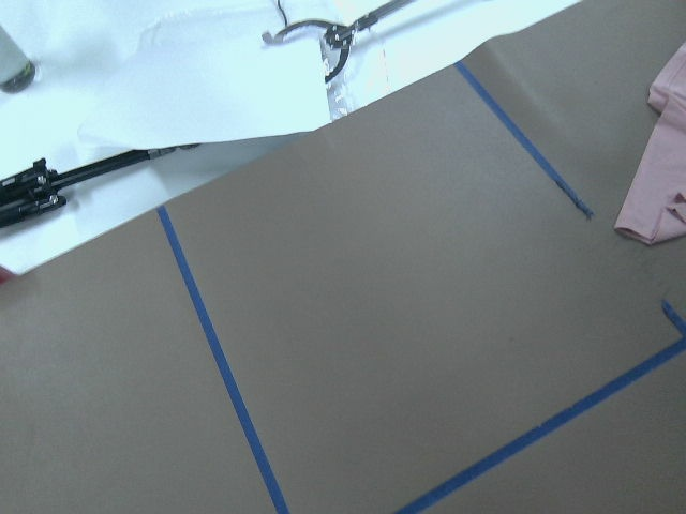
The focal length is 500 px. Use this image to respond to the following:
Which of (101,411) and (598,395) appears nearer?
(598,395)

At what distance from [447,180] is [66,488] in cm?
49.2

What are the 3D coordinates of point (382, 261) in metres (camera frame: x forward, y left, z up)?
(0.527, -0.041, -0.002)

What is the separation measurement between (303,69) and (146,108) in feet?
0.785

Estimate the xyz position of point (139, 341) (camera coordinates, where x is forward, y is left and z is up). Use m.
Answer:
(0.518, 0.212, -0.084)

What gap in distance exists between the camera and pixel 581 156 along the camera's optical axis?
0.552 metres

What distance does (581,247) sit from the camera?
0.509m

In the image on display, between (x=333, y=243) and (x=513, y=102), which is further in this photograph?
(x=513, y=102)

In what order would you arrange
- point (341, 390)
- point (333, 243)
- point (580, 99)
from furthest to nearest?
point (580, 99)
point (333, 243)
point (341, 390)

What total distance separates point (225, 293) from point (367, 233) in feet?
0.540

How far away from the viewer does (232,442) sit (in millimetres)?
467

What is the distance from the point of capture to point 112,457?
47.2 centimetres

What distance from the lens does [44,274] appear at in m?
0.561

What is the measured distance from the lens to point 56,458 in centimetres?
47.7

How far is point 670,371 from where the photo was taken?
0.453 meters

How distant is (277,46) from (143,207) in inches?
13.14

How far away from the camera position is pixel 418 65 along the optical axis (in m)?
0.772

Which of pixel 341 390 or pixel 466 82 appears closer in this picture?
pixel 341 390

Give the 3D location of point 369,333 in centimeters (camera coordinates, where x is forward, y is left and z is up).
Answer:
(49.7, -2.6, -7.4)

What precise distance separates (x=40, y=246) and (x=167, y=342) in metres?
0.312

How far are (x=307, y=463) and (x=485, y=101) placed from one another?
1.477 feet

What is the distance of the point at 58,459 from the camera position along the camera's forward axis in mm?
476

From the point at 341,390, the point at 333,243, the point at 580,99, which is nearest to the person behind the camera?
the point at 341,390
